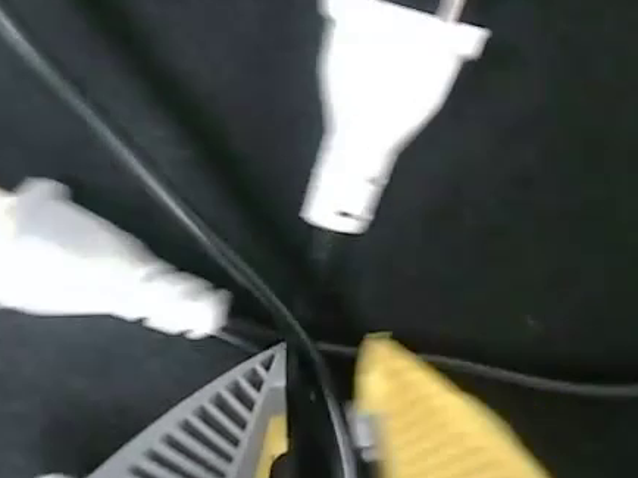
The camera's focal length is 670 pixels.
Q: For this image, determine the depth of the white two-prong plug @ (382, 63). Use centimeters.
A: 9.7 cm.
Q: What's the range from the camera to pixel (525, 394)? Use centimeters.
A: 11.3 cm.
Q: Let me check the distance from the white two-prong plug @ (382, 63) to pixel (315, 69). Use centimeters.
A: 1.0 cm.
